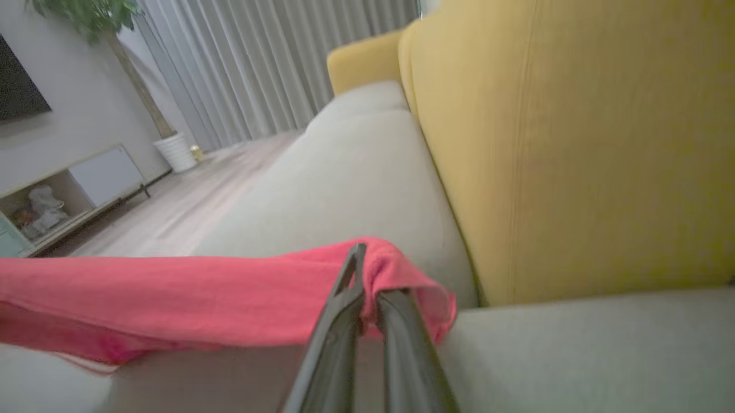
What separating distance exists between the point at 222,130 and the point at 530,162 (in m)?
4.08

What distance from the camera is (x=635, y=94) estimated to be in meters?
0.22

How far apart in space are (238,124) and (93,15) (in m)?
1.57

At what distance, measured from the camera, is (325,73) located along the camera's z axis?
10.476ft

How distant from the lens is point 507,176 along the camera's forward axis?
0.30 metres

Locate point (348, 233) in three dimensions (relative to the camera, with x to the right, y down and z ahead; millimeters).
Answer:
(-33, 8, 477)

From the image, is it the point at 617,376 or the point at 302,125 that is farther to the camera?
the point at 302,125

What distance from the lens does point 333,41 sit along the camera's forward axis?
9.947 feet

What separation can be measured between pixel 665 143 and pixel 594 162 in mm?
59

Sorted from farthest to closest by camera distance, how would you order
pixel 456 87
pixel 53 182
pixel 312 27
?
pixel 312 27
pixel 53 182
pixel 456 87

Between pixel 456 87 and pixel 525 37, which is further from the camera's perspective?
pixel 456 87

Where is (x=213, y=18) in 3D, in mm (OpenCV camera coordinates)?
(-1661, -2280, 2957)

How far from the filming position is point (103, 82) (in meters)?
2.53

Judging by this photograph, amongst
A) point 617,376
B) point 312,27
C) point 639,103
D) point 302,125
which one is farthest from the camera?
point 302,125

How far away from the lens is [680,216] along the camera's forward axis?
0.892 ft

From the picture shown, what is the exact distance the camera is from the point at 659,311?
24.2 cm

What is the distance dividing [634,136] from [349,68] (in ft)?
8.28

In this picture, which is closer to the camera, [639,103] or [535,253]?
[639,103]

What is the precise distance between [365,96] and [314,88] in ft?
6.02

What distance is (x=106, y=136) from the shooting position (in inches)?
98.30

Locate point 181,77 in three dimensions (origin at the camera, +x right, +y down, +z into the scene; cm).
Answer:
(-221.5, -180.5, 328.6)

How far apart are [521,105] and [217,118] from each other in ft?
13.30

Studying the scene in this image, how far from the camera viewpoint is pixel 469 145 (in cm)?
36.9
